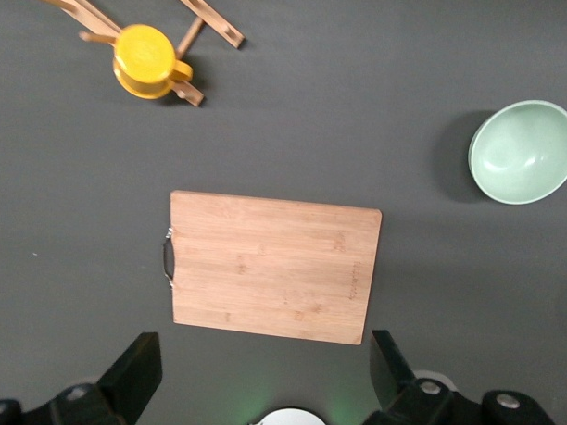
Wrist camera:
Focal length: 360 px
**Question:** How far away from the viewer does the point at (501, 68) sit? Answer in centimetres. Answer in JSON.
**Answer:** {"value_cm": 48.9}

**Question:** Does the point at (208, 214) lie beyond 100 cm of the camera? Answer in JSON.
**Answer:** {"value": false}

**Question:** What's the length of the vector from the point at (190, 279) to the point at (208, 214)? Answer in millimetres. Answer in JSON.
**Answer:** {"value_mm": 123}

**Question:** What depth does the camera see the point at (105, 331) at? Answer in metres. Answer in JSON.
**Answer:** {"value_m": 0.666}

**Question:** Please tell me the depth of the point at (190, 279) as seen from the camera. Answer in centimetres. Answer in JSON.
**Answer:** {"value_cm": 61.0}

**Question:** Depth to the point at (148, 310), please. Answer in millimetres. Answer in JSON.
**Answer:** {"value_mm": 644}

